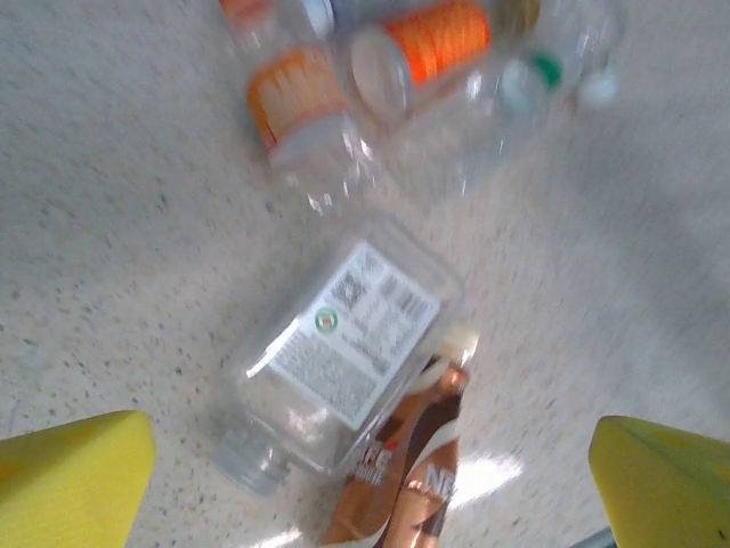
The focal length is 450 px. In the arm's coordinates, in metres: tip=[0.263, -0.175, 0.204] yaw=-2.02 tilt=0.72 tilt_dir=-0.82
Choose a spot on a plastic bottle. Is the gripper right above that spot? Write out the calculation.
Plastic bottle: at (317, 379)
Where the gripper would land: (287, 389)
Gap right in the image: about 0.015 m
Gap up in the image: about 0.005 m
Image right, in the arm's axes = (cos(yaw), sin(yaw)) = (cos(-2.02), sin(-2.02)) = (-0.434, -0.901)
Image up, in the arm's axes = (-sin(yaw), cos(yaw)) = (0.901, -0.434)
Move = gap right * image right + gap up * image up = 0.015 * (-0.434, -0.901) + 0.005 * (0.901, -0.434) = (-0.002, -0.016) m
Target = tip + move = (0.263, -0.175) + (-0.002, -0.016) = (0.261, -0.191) m
Length of the move = sqrt((-0.002)^2 + (-0.016)^2) = 0.016 m
Lined up (within 0.02 m)? 0.016 < 0.02, so yes
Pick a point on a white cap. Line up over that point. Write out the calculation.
White cap: at (597, 91)
Where the gripper would land: (287, 389)
Gap right in the image: about 0.237 m
Gap up in the image: about 0.225 m
Image right, in the arm's axes = (cos(yaw), sin(yaw)) = (cos(-2.02), sin(-2.02)) = (-0.434, -0.901)
Image up, in the arm's axes = (-sin(yaw), cos(yaw)) = (0.901, -0.434)
Move = gap right * image right + gap up * image up = 0.237 * (-0.434, -0.901) + 0.225 * (0.901, -0.434) = (0.100, -0.311) m
Target = tip + move = (0.263, -0.175) + (0.100, -0.311) = (0.363, -0.486) m
Length of the move = sqrt(0.100^2 + (-0.311)^2) = 0.327 m
Lined up before the move (within 0.02 m)? 0.327 >= 0.02, so no
